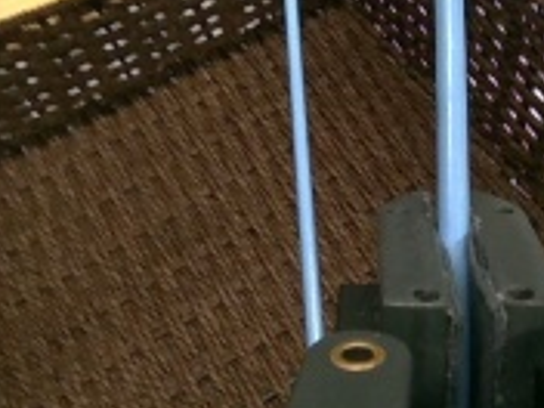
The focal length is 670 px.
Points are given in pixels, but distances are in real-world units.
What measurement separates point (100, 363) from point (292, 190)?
114 millimetres

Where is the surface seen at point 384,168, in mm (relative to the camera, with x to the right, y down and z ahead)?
(55, -17, 324)

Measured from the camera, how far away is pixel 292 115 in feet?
1.13

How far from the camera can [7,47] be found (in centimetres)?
32.5

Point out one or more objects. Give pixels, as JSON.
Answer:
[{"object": "hanger", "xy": [455, 72]}]

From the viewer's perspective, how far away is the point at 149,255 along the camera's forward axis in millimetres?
322

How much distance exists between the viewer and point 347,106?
0.35 m

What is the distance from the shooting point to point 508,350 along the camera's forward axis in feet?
0.24

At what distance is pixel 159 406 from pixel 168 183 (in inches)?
4.28

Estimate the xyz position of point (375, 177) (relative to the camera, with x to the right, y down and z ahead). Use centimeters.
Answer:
(5.1, -1.3, 32.3)

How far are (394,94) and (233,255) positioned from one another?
4.67 inches

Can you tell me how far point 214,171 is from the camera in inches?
13.37

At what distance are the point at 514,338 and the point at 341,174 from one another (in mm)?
255

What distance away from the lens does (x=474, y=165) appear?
0.32 meters

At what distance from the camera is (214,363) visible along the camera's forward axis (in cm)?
28.9

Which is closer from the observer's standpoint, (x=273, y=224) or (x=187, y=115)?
(x=273, y=224)

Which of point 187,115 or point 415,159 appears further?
point 187,115

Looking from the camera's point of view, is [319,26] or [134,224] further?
[319,26]
